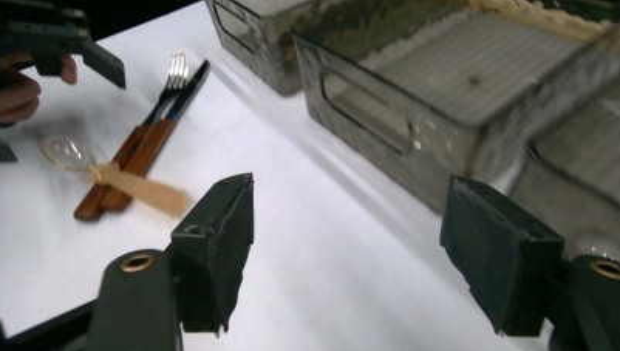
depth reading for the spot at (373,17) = 27.9 cm
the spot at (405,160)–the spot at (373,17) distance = 14.5 cm
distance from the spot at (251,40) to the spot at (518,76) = 23.6 cm
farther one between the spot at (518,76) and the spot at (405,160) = the spot at (518,76)
